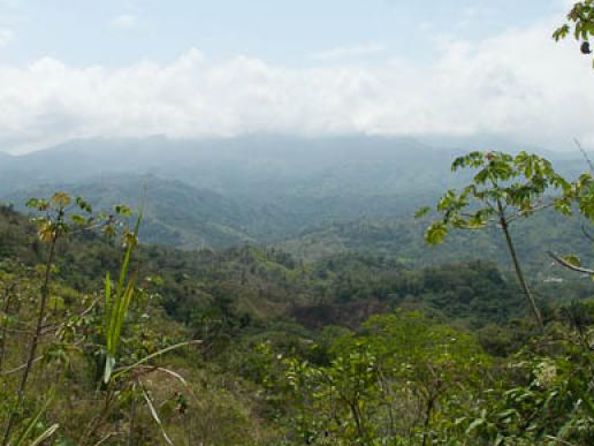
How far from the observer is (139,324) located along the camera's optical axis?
4412 millimetres

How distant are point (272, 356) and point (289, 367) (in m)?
0.34

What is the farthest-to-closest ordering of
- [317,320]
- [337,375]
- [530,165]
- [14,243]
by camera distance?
[317,320]
[14,243]
[337,375]
[530,165]

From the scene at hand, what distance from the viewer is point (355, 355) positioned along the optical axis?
3778 mm

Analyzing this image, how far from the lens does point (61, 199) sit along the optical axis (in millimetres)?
3268

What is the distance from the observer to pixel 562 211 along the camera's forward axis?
3234 millimetres

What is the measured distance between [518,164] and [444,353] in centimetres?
159

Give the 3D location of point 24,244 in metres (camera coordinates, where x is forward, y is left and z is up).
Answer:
(38.93, 20.51, -1.64)

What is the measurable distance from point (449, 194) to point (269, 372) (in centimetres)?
238

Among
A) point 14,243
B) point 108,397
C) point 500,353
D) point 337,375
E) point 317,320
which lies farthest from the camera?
point 317,320

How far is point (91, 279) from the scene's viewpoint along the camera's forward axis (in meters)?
36.8

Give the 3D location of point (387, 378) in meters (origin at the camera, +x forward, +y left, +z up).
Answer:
(4.43, -0.78, -1.34)

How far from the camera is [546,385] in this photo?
238cm

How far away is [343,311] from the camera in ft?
212

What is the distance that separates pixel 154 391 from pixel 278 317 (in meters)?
46.0

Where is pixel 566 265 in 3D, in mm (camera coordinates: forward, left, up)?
(3082, -1635, -258)

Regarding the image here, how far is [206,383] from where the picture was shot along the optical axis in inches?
546

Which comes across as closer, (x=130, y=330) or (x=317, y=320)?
(x=130, y=330)

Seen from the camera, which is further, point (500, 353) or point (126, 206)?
point (500, 353)

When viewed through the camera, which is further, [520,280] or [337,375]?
[337,375]

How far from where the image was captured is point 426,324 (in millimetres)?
4527

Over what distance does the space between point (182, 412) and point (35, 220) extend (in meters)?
1.55

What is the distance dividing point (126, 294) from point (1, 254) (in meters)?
41.0
